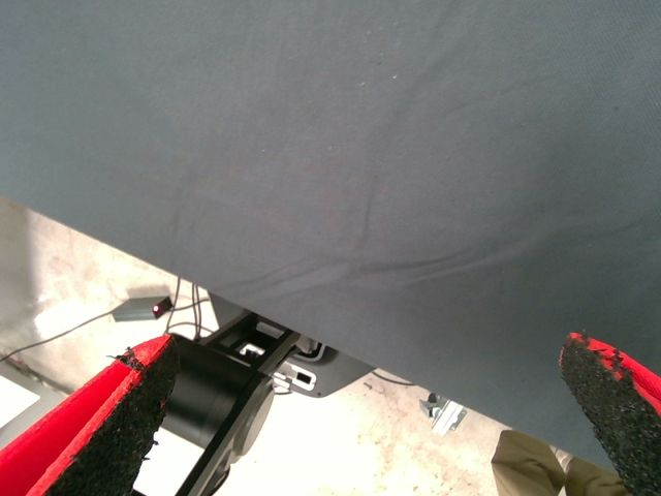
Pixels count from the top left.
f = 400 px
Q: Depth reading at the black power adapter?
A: About 145.3 centimeters
